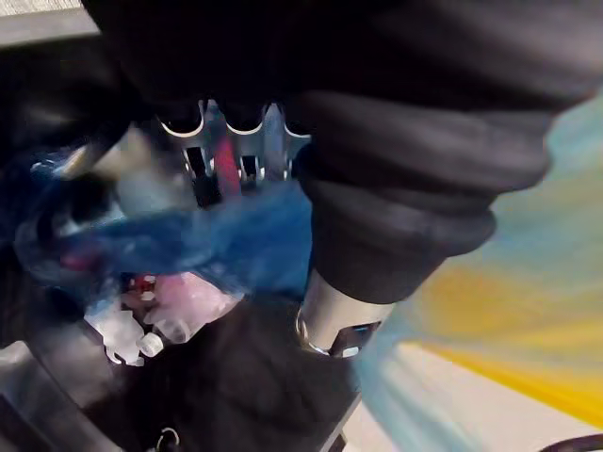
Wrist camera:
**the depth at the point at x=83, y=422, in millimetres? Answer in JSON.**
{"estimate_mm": 164}

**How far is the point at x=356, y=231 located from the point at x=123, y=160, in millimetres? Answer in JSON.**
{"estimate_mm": 216}

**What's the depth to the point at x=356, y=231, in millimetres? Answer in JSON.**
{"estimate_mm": 69}

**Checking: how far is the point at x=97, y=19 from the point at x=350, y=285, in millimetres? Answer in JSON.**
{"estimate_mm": 89}

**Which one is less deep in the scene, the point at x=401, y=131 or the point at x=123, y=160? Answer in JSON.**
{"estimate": "point at x=401, y=131"}

